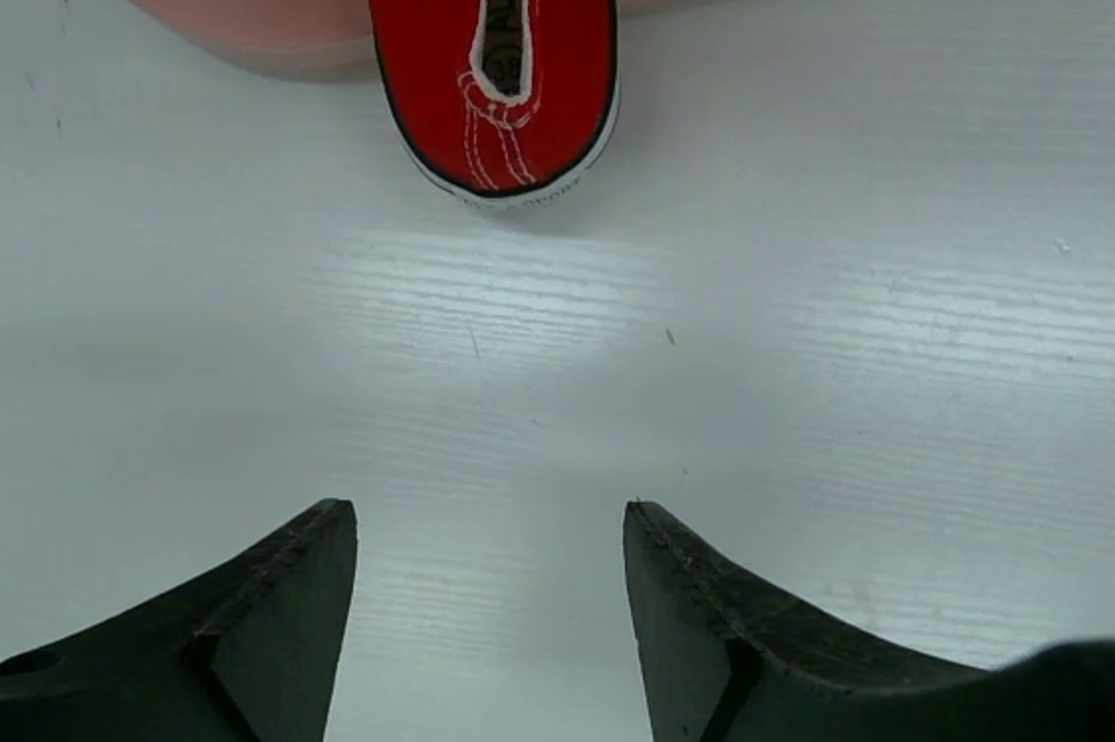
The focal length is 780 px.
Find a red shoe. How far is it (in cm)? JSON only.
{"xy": [496, 32], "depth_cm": 16.8}
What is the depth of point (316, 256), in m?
0.266
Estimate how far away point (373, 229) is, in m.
0.262
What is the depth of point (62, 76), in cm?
27.2
